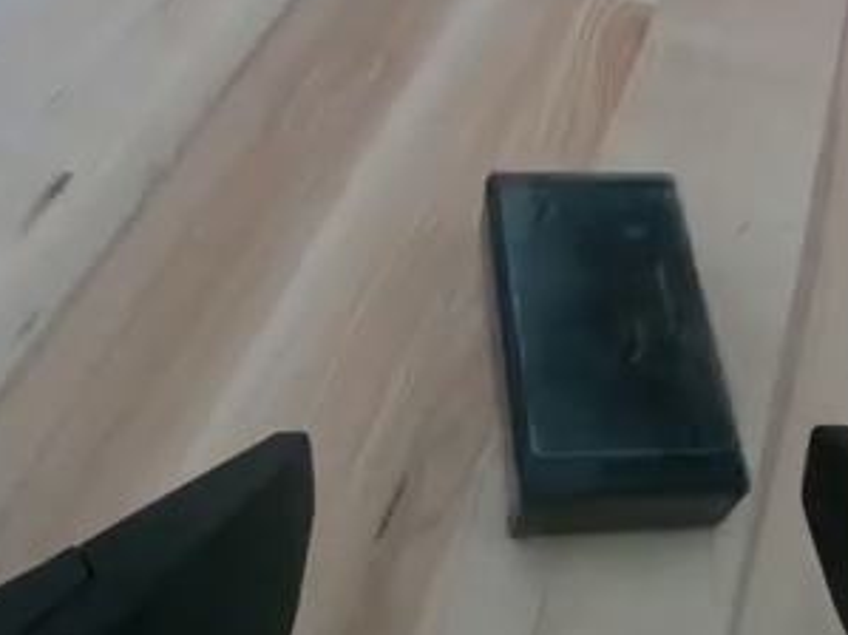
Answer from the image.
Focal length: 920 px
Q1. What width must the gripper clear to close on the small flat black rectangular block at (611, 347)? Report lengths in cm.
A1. 3.4

